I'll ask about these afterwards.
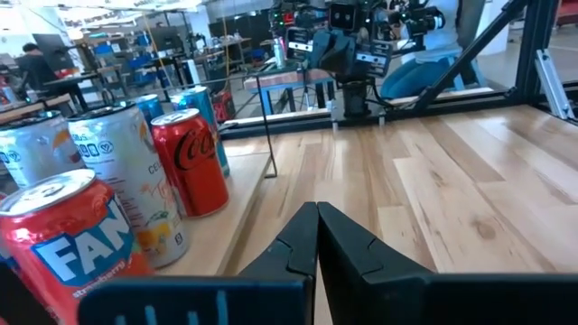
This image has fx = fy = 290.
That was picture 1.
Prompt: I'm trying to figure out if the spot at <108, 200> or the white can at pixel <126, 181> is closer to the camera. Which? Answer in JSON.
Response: {"result": "spot at <108, 200>"}

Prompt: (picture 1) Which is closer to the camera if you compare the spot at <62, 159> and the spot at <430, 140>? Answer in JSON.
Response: {"result": "spot at <62, 159>"}

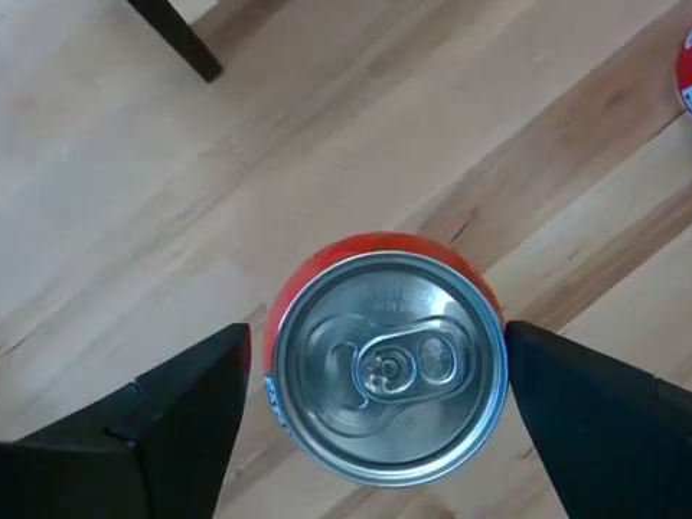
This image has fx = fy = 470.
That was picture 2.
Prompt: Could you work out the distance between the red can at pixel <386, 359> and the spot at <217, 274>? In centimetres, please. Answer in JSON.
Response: {"result_cm": 14.9}

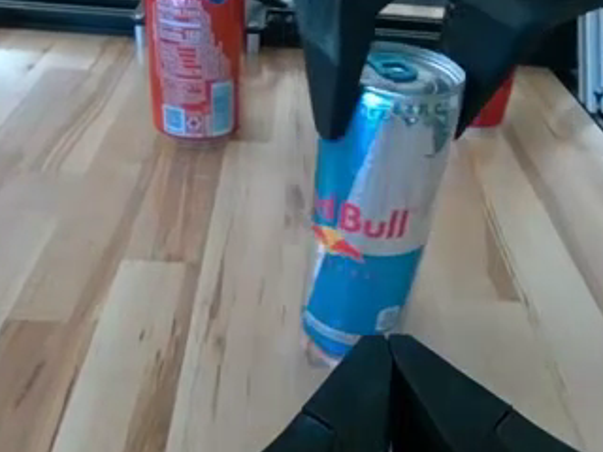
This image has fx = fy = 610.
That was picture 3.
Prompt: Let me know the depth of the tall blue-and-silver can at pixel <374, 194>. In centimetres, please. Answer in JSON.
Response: {"result_cm": 23.6}

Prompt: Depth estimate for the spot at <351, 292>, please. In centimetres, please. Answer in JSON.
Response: {"result_cm": 26.4}

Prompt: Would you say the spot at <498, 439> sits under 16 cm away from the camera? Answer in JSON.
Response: {"result": true}

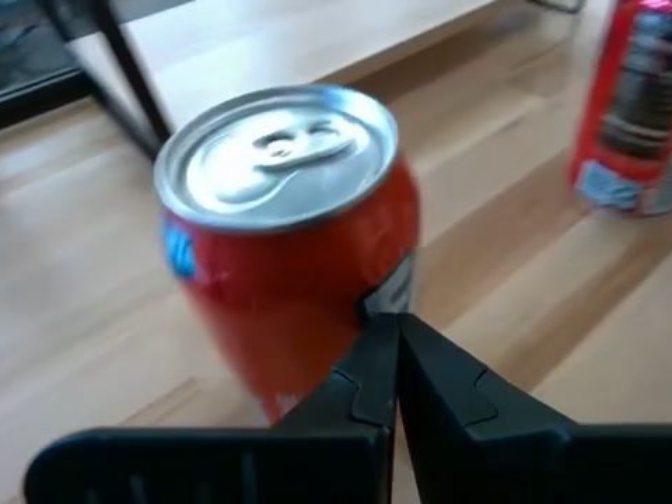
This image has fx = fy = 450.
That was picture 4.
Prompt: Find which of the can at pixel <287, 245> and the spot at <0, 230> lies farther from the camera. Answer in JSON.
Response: {"result": "spot at <0, 230>"}

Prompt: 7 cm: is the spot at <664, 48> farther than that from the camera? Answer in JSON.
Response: {"result": true}

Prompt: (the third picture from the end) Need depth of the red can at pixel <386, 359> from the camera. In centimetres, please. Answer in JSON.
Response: {"result_cm": 10.4}

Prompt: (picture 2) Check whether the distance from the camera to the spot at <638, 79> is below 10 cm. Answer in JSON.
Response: {"result": false}

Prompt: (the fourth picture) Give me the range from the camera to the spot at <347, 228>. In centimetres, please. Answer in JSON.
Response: {"result_cm": 9.5}

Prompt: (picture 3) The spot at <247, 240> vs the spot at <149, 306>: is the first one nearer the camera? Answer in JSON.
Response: {"result": false}

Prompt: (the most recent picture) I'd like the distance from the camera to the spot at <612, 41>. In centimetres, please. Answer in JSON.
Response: {"result_cm": 19.4}

